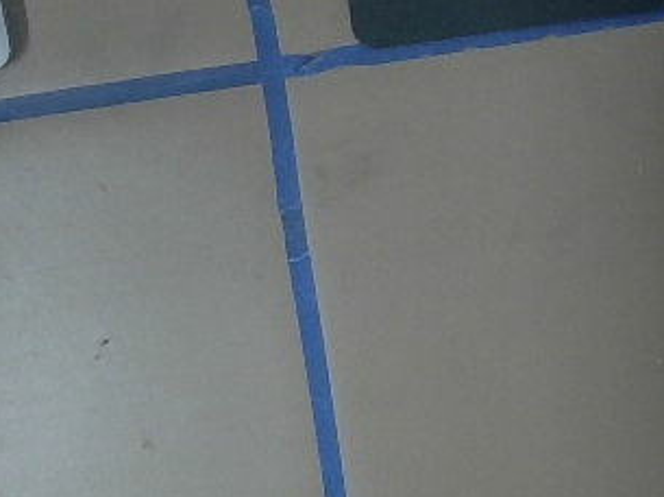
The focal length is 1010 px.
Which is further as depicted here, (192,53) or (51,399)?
(51,399)

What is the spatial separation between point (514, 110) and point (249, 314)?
5.93 inches

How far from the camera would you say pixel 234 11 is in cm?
43.7

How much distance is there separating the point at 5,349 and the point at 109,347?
0.156 ft

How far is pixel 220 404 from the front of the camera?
1.546 ft

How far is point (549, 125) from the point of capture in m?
0.45

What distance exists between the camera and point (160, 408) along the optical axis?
0.47 meters

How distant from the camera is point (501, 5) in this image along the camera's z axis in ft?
1.44

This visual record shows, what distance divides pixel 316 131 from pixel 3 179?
5.51 inches

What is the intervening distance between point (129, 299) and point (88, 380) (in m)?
0.04

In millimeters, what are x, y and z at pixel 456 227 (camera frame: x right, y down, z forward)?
(56, -9, 458)

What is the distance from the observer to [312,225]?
1.496 ft

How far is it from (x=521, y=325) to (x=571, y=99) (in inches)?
4.14

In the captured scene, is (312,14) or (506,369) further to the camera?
(506,369)

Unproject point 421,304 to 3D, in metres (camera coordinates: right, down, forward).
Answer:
(0.041, 0.026, 0.464)

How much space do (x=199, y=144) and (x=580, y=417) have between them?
0.22 meters

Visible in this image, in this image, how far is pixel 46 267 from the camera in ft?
1.50

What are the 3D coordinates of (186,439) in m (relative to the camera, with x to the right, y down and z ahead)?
(-0.068, 0.089, 0.474)

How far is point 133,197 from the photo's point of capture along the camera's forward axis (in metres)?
0.45

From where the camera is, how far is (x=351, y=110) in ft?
1.46

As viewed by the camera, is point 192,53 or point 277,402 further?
point 277,402
